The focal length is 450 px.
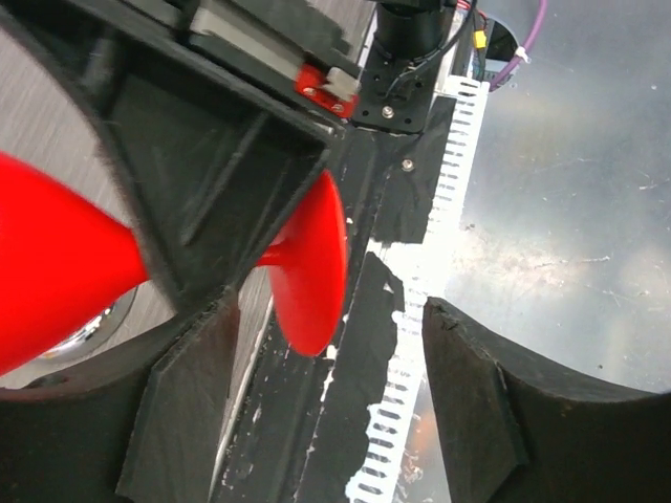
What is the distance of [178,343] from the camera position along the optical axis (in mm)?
100

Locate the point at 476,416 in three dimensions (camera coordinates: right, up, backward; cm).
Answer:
(3.0, -3.5, -9.4)

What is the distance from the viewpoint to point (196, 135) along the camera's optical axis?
12.7 cm

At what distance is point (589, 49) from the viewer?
0.426 meters

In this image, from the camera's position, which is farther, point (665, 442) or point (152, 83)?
point (152, 83)

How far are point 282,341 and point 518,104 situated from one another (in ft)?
0.994

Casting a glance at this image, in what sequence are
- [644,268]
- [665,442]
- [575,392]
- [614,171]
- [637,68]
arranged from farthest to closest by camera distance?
1. [637,68]
2. [614,171]
3. [644,268]
4. [575,392]
5. [665,442]

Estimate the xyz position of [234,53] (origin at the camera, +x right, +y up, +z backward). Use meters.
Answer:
(-0.025, 0.049, -0.112)

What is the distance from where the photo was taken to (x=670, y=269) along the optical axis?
35.8cm

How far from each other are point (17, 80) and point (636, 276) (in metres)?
0.644

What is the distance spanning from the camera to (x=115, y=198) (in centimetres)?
43.8

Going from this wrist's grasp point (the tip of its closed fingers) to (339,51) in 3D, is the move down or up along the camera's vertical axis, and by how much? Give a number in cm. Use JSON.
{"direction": "up", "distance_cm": 7.2}

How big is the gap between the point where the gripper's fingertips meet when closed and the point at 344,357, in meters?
0.227

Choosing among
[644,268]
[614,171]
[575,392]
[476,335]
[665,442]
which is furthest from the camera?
[614,171]

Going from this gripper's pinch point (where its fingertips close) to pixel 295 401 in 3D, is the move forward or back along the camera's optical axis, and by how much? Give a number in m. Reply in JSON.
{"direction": "forward", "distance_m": 0.212}

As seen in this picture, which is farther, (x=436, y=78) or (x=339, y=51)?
(x=436, y=78)

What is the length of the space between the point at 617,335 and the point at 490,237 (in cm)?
12.2

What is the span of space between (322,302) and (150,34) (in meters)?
0.091

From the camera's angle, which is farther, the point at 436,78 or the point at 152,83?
the point at 436,78

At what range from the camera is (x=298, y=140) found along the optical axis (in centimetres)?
13.6

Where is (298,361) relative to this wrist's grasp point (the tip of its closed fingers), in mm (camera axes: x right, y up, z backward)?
(-28, -71, -222)

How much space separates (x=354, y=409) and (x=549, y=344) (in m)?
0.161

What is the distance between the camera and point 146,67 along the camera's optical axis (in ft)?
0.367

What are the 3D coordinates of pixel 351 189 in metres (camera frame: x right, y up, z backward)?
(0.015, 0.056, -0.411)

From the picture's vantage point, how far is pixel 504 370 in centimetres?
8.5

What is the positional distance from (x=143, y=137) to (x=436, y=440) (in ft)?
1.007

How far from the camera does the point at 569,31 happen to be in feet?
1.426
